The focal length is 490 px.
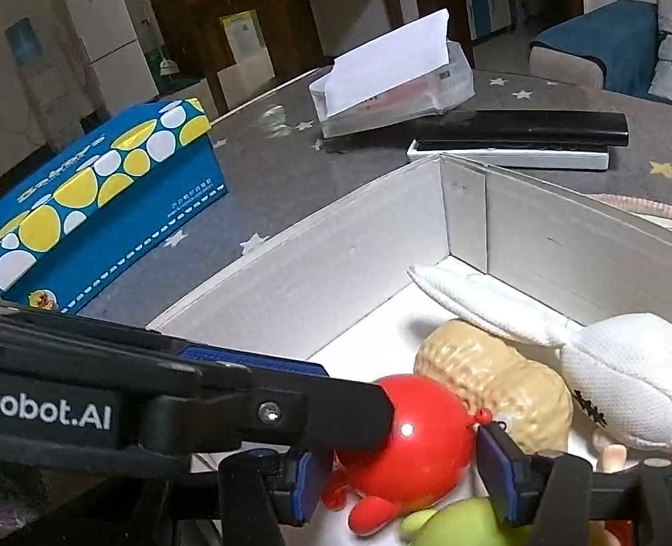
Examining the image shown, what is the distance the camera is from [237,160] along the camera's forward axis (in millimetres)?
507

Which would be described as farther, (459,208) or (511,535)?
(459,208)

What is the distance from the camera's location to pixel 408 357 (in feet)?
0.789

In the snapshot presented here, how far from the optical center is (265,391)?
0.109 meters

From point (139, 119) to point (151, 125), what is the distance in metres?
0.051

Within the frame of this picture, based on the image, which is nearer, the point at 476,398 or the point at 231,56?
the point at 476,398

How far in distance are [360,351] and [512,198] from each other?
0.359 feet

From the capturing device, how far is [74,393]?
69 millimetres

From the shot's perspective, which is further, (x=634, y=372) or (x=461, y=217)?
(x=461, y=217)

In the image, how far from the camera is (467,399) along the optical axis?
17.3 centimetres

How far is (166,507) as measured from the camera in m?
0.075

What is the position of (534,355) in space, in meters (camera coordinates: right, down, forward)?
(0.079, 0.033, 0.182)

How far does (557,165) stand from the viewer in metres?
0.336

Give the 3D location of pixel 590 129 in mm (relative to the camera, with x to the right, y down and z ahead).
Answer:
(181, -110, 313)

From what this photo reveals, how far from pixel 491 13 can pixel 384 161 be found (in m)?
3.135

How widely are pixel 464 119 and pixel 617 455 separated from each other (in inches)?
11.69

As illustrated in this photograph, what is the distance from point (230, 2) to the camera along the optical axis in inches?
85.34
